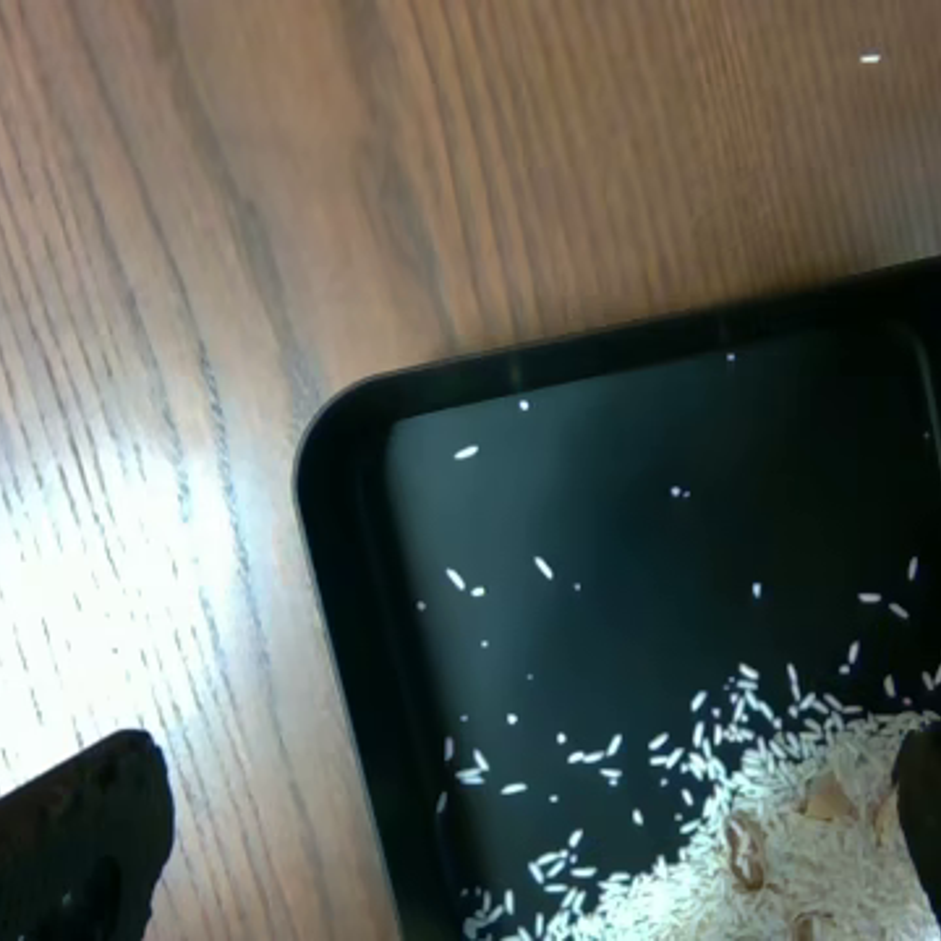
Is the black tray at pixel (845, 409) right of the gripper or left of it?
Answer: Right.
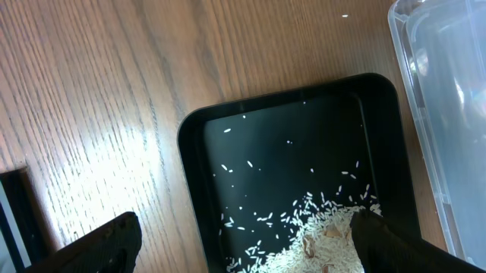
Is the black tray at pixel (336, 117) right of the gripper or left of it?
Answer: Right.
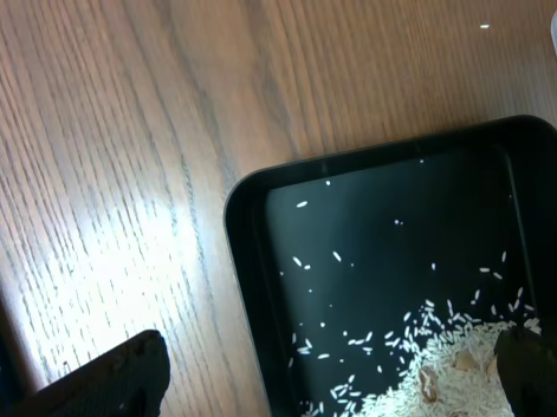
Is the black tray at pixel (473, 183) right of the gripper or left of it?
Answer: Right.
